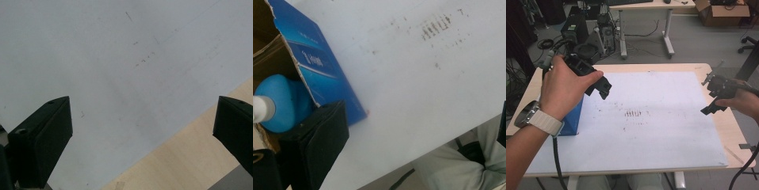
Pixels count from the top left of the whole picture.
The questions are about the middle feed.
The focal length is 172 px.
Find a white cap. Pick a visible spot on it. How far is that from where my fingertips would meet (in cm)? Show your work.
Where the fingertips would meet: at (420, 106), depth ≈ 11.4 cm
White cap: at (255, 108), depth ≈ 19.9 cm
Forward = object depth − fingertip depth = 19.9 − 11.4 = 8.5 cm
Right of the fingertips ≈ -18.5 cm
Down from the fingertips ≈ 0.8 cm
Distance = √(forward² + right² + down²) = √(8.5² + (-18.5)² + 0.8²) = 20.4 cm
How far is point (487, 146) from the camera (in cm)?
54.0
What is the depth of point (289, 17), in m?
0.279
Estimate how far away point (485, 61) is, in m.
0.377
